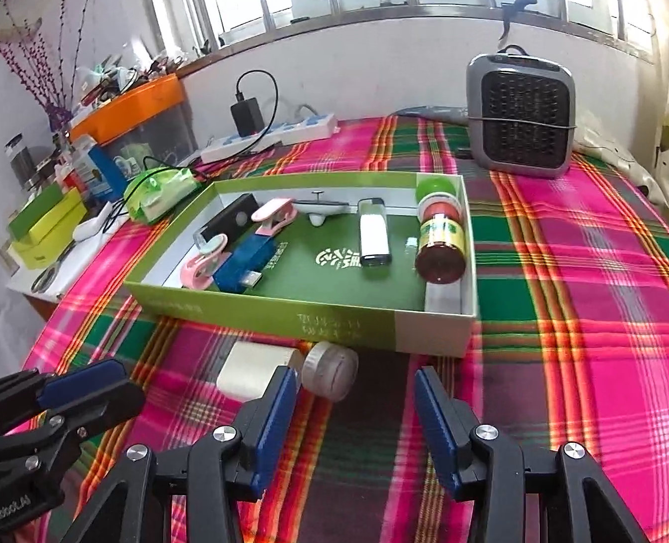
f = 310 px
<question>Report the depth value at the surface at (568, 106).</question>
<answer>About 19.9cm</answer>
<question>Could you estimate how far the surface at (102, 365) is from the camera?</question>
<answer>About 12.6cm</answer>
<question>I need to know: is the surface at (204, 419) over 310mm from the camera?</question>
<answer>No</answer>
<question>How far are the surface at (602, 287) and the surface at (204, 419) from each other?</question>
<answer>About 26.8cm</answer>
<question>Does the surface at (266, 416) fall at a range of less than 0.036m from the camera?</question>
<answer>No</answer>
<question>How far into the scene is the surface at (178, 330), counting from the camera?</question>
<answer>About 20.6cm</answer>
